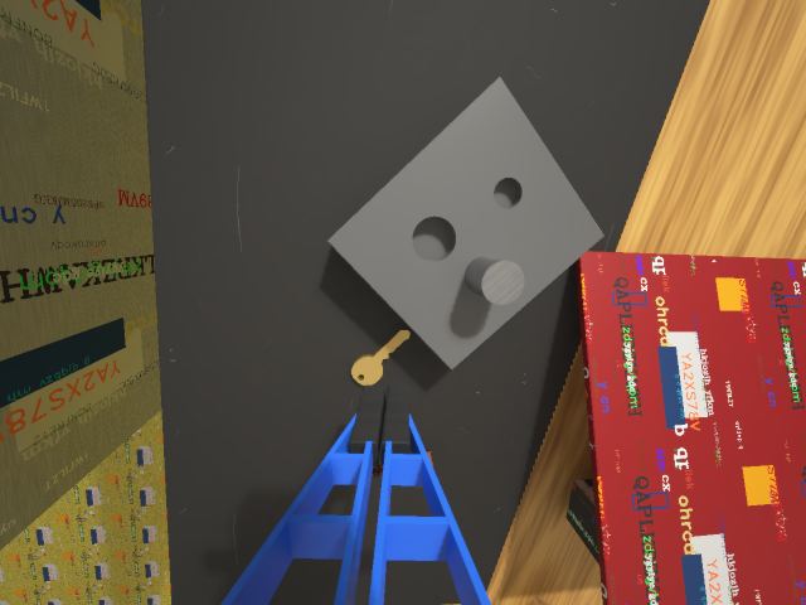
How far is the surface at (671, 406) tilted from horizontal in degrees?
21 deg

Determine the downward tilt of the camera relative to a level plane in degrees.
75 deg

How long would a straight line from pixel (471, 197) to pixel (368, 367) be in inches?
4.6 in

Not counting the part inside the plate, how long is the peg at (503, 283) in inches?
1.0 in

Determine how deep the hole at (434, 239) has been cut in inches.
0.4 in

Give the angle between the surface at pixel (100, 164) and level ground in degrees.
90 deg

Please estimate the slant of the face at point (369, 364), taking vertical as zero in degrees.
89 deg

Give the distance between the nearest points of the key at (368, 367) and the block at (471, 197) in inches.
0.2 in

